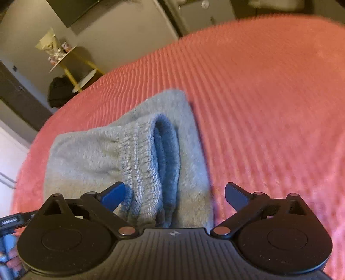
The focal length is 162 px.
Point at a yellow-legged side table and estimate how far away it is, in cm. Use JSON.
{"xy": [85, 81], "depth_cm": 153.3}
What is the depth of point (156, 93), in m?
0.30
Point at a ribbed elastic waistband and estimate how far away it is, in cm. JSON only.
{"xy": [140, 164], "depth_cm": 13.1}
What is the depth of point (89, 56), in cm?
151.9
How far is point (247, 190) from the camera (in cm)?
14.8
